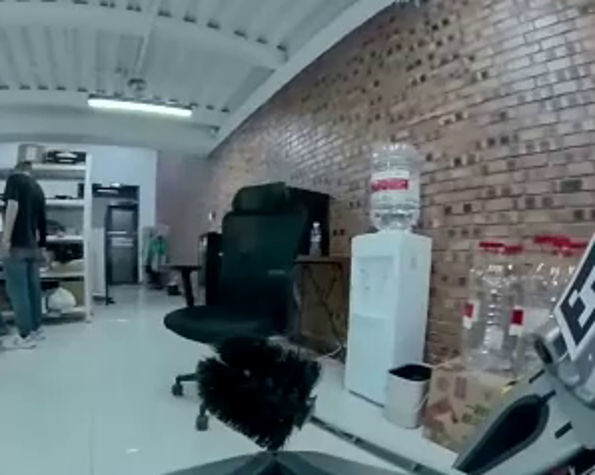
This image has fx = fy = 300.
<question>How far is the spot at [66, 216] away from the spot at [532, 308] (meters)? Just the number.</question>
<answer>4.4</answer>
<question>the depth at the spot at [302, 152] (meters)? Just the number.</question>
<answer>2.6</answer>
<question>Tell me if the spot at [532, 308] is beyond 2 m from the camera.</question>
<answer>no</answer>
<question>Give the 3D distance separating the spot at [50, 378] and the spot at [302, 152]. In meters, please. Just the number.</question>
<answer>2.5</answer>
<question>Report the depth value at the spot at [170, 220]. In meters, please. Just the number.</question>
<answer>5.3</answer>
<question>I want the one farther from the camera, the spot at [66, 216] or the spot at [416, 258].</question>
<answer>spot at [66, 216]</answer>
<question>Tell me the distance from the viewpoint to the spot at [266, 164]. In meters, please. Just the number.</question>
<answer>3.1</answer>
